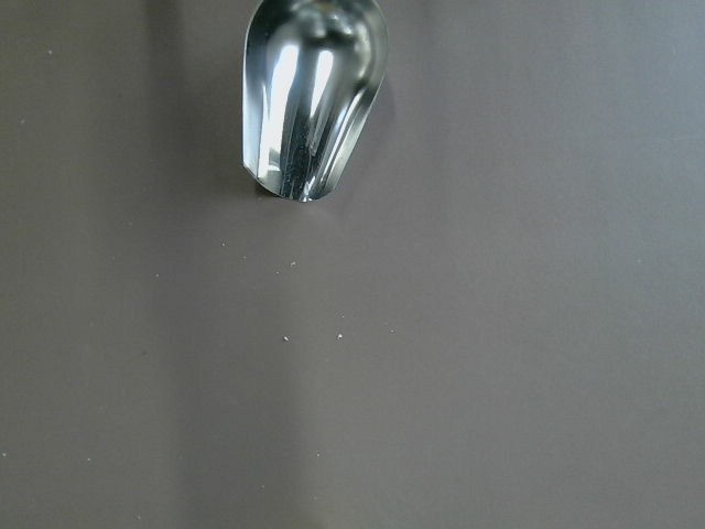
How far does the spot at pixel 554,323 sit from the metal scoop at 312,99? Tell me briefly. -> Best guess: 23.6 cm.
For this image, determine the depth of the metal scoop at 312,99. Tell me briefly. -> 35.9 cm or so.
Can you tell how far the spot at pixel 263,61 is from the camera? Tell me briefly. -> Looks like 35.2 cm.
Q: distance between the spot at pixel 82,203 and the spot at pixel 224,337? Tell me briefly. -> They're about 14.9 cm apart.
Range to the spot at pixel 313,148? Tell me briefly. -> Looks like 36.3 cm.
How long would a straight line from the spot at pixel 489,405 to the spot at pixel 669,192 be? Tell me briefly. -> 20.1 cm
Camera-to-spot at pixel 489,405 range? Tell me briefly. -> Looks like 36.8 cm.
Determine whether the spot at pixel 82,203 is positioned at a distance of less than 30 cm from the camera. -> No
